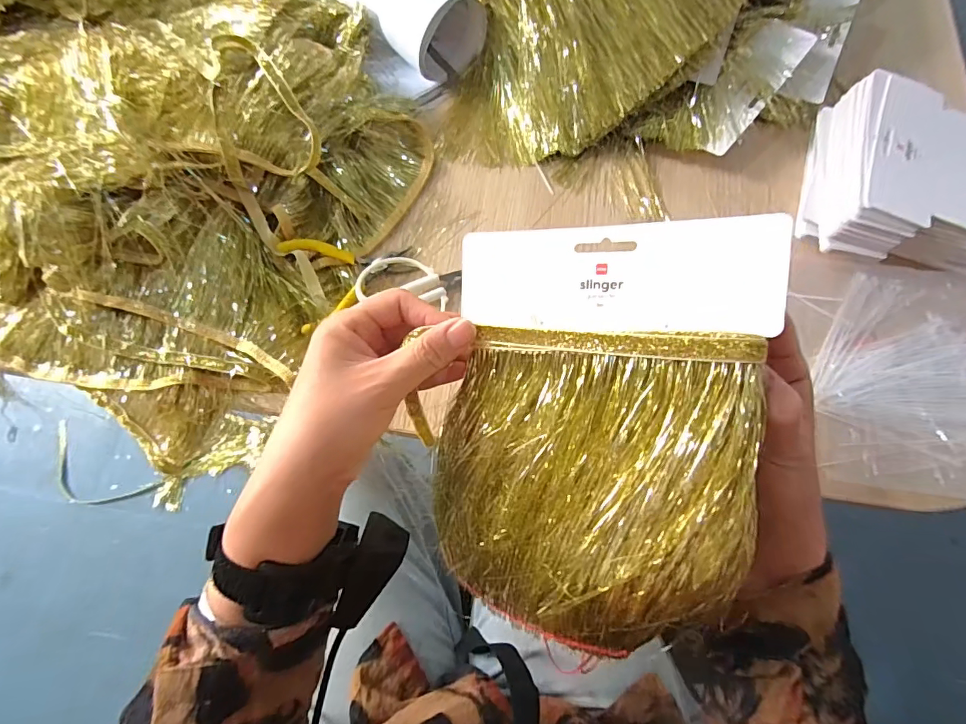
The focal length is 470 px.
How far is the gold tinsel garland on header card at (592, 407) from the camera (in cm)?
24.5
